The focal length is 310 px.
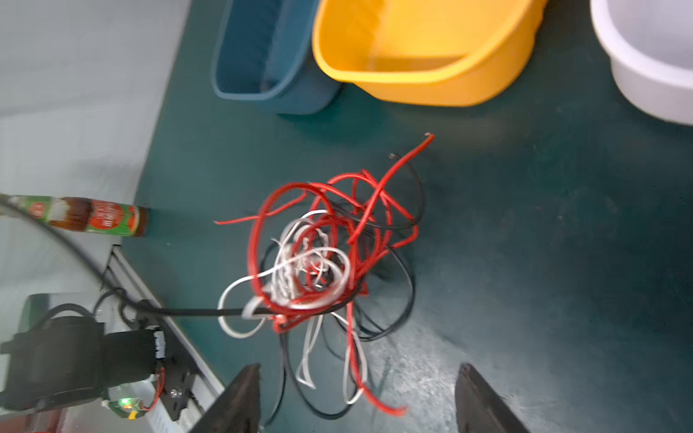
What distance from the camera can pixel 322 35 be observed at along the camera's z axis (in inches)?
9.65

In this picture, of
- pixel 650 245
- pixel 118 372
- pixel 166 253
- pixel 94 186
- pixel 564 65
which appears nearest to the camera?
pixel 650 245

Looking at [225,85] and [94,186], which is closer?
[225,85]

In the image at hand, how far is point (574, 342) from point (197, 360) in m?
0.408

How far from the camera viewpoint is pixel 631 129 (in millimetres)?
164

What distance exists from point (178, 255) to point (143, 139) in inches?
12.36

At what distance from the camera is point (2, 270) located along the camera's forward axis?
55.6 centimetres

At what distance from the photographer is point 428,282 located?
0.738 feet

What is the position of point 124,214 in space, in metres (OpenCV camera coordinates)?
(-0.383, -0.004, 0.541)

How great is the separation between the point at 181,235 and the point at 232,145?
0.531ft

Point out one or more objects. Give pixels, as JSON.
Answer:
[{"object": "black cable", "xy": [95, 270]}]

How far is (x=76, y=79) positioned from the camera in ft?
1.818

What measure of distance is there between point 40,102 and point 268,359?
58.4 cm

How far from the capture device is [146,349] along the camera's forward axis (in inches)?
16.43

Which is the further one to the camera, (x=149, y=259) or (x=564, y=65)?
(x=149, y=259)

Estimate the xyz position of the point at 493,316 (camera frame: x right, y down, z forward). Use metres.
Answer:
(0.095, 0.060, 0.195)

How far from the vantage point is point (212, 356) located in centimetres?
38.4

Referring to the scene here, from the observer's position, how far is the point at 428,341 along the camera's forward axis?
0.718 ft
